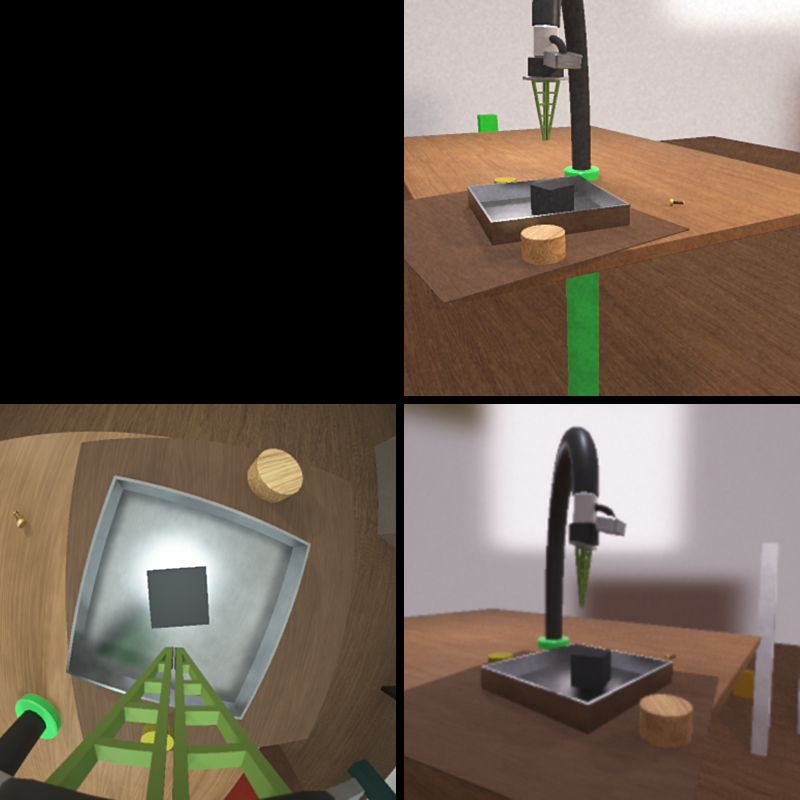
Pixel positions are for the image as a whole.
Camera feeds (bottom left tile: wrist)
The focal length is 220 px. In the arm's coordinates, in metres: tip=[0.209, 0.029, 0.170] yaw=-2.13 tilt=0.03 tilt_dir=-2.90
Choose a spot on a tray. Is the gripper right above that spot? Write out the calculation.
Tray: at (236, 584)
Where the gripper would land: (173, 619)
Error right in the picture ≈ 0.078 m
Error up in the picture ≈ 0.032 m
Picture right, in the arm's axes = (cos(yaw), sin(yaw)) = (cos(-2.13), sin(-2.13)) = (-0.531, -0.848)
Picture up, in the arm's axes = (-sin(yaw), cos(yaw)) = (0.848, -0.531)
Move = error right × picture right + error up × picture up = 0.078 × (-0.531, -0.848) + 0.032 × (0.848, -0.531) = (-0.014, -0.083) m
New position = tip + move = (0.209, 0.029) + (-0.014, -0.083) = (0.195, -0.054) m
Length of the move = √((-0.014)² + (-0.083)²) = 0.084 m
Lined up (within 0.02 m)? 0.084 ≥ 0.02, so no
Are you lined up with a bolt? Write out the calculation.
Bolt: at (21, 521)
Where the gripper would land: (173, 619)
Error right in the picture ≈ -0.221 m
Error up in the picture ≈ 0.114 m
Picture right, in the arm's axes = (cos(yaw), sin(yaw)) = (cos(-2.13), sin(-2.13)) = (-0.531, -0.848)
Picture up, in the arm's axes = (-sin(yaw), cos(yaw)) = (0.848, -0.531)
Move = error right × picture right + error up × picture up = -0.221 × (-0.531, -0.848) + 0.114 × (0.848, -0.531) = (0.214, 0.127) m
New position = tip + move = (0.209, 0.029) + (0.214, 0.127) = (0.423, 0.156) m
Length of the move = √(0.214² + 0.127²) = 0.249 m
Lined up (within 0.02 m)? 0.249 ≥ 0.02, so no
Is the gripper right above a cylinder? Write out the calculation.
Cylinder: at (274, 475)
Where the gripper would land: (173, 619)
Error right in the picture ≈ 0.112 m
Error up in the picture ≈ 0.170 m
Picture right, in the arm's axes = (cos(yaw), sin(yaw)) = (cos(-2.13), sin(-2.13)) = (-0.531, -0.848)
Picture up, in the arm's axes = (-sin(yaw), cos(yaw)) = (0.848, -0.531)
Move = error right × picture right + error up × picture up = 0.112 × (-0.531, -0.848) + 0.170 × (0.848, -0.531) = (0.085, -0.185) m
New position = tip + move = (0.209, 0.029) + (0.085, -0.185) = (0.294, -0.156) m
Length of the move = √(0.085² + (-0.185)²) = 0.204 m
Lined up (within 0.02 m)? 0.204 ≥ 0.02, so no
